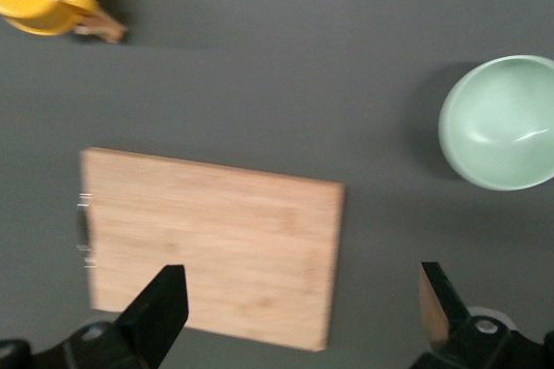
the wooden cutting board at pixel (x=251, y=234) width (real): 33.5 centimeters
